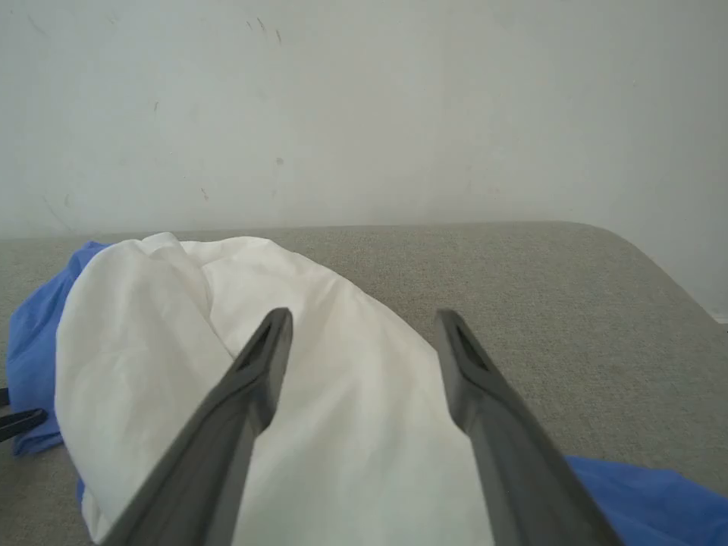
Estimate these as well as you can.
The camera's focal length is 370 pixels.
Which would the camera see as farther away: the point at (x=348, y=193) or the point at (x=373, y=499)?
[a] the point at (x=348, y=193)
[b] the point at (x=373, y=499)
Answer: a
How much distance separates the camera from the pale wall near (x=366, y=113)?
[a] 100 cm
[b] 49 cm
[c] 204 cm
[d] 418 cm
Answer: b
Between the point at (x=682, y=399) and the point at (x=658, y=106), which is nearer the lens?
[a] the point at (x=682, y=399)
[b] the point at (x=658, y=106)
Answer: a
